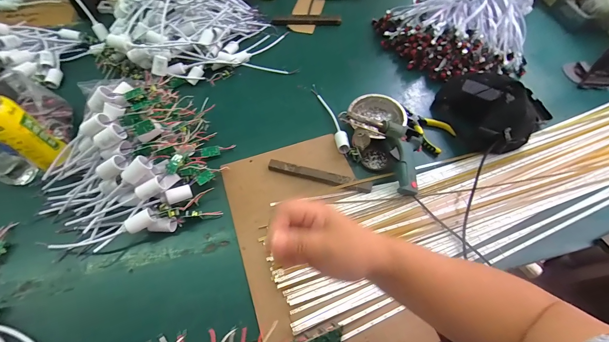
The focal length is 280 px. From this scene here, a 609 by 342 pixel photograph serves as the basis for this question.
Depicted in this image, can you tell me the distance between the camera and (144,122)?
502mm

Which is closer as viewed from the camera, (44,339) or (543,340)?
(543,340)

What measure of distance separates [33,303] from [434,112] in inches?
34.44

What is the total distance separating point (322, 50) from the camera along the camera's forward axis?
0.789m

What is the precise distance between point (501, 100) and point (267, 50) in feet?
1.923

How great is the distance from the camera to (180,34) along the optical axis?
69.8 cm

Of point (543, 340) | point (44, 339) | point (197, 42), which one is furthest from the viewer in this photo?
point (197, 42)

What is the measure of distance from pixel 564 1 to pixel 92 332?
4.250ft

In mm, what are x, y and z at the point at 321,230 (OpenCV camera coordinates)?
(15, 54, 247)

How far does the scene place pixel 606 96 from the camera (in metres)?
0.621

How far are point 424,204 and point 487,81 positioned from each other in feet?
1.110

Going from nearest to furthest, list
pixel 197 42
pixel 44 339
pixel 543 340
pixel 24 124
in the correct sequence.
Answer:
pixel 543 340 → pixel 44 339 → pixel 24 124 → pixel 197 42

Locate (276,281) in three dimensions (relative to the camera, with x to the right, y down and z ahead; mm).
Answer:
(-47, 189, 470)

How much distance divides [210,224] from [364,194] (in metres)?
0.310

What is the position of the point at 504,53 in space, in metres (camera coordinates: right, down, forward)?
(0.479, -0.281, 0.660)

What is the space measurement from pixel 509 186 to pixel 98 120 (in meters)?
0.768

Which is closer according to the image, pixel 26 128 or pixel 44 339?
pixel 44 339

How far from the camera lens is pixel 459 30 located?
66.6 cm

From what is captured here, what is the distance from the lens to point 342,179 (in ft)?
1.850

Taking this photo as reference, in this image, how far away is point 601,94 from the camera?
0.626m

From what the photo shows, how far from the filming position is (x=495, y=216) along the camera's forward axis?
53.1 cm

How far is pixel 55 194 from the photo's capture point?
0.557 m

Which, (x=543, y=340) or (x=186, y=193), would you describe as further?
(x=186, y=193)
